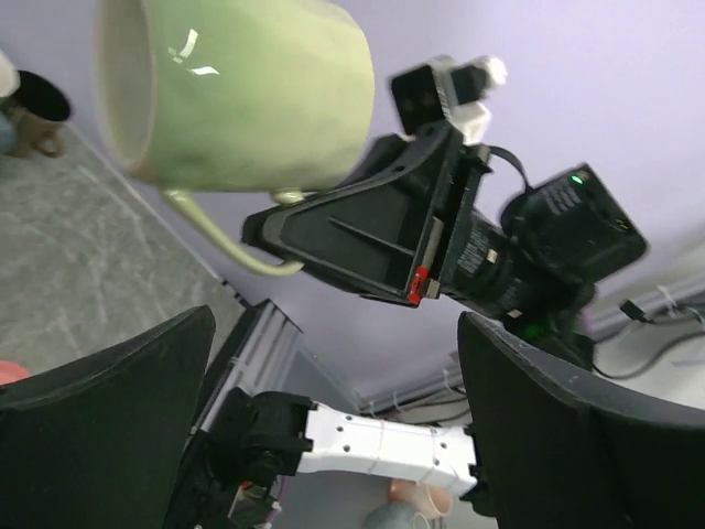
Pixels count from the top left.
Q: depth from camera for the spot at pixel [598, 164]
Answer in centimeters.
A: Estimated at 59.4 cm.
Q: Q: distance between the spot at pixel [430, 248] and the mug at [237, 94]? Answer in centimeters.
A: That's roughly 12.7 cm.
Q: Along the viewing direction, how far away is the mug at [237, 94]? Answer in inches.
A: Estimated at 5.8 in.
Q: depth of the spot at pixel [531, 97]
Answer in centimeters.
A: I'd estimate 55.6 cm.
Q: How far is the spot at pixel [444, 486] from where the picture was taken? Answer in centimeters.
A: 47.3 cm.
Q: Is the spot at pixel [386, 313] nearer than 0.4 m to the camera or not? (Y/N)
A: N.
